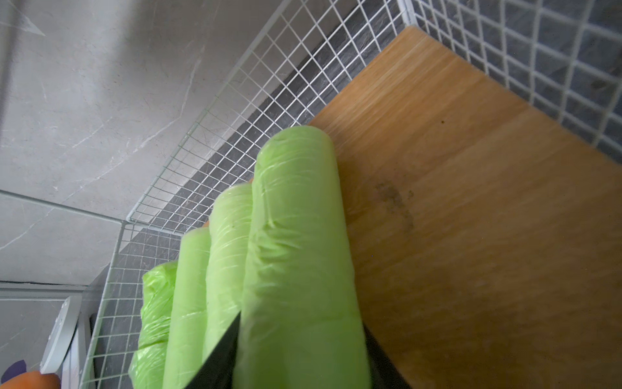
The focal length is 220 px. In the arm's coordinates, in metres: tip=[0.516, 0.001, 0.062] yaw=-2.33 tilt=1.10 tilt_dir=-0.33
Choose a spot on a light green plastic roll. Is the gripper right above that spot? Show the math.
Light green plastic roll: pixel (301, 339)
Spot straight below the gripper: (340, 318)
Error right in the image ~ 0.019 m, after correcting for the viewing angle (in raw pixels, the point is left of the landing spot)
Error up in the image ~ -0.004 m
Image right, in the arm's axes = (cos(yaw), sin(yaw)) = (cos(-2.33), sin(-2.33)) = (-0.688, -0.725)
Image up, in the arm's axes = (-sin(yaw), cos(yaw)) = (0.725, -0.688)
Move = error right * image right + error up * image up = 0.019 * (-0.688, -0.725) + (-0.004) * (0.725, -0.688) = (-0.016, -0.011) m
Target = tip + move = (0.516, 0.001) + (-0.016, -0.011) = (0.500, -0.010) m
Length of the move = sqrt((-0.016)**2 + (-0.011)**2) = 0.019 m
Lined up (within 0.02 m)? 0.019 < 0.02, so yes
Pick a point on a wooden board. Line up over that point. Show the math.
Wooden board: pixel (482, 201)
Spot straight below the gripper: (340, 318)
Error right in the image ~ 0.075 m
Error up in the image ~ 0.043 m
Image right, in the arm's axes = (cos(yaw), sin(yaw)) = (cos(-2.33), sin(-2.33)) = (-0.688, -0.725)
Image up, in the arm's axes = (-sin(yaw), cos(yaw)) = (0.725, -0.688)
Move = error right * image right + error up * image up = 0.075 * (-0.688, -0.725) + 0.043 * (0.725, -0.688) = (-0.020, -0.084) m
Target = tip + move = (0.516, 0.001) + (-0.020, -0.084) = (0.496, -0.083) m
Length of the move = sqrt((-0.020)**2 + (-0.084)**2) = 0.086 m
Lined up already (within 0.02 m)? 0.086 >= 0.02, so no
